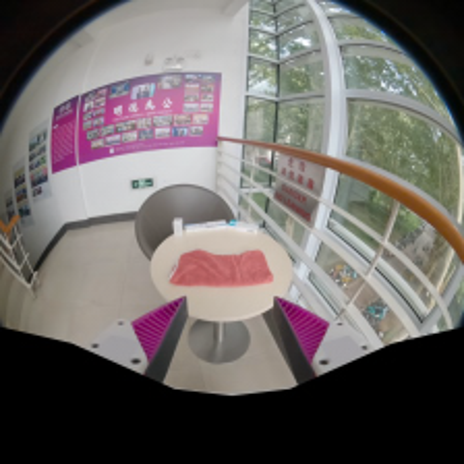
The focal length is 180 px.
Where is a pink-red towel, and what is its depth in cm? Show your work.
Pixel: (199, 268)
Endpoints: (175, 269), (268, 269)
Size in pixels = 268 - 175 = 93 px
Actual size: about 35.8 cm
Depth = focal length * actual size / size in pixels = 180 * 35.8 / 93 = 69.3 cm
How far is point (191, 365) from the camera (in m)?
0.99
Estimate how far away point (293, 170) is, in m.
0.91
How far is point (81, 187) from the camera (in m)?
2.00
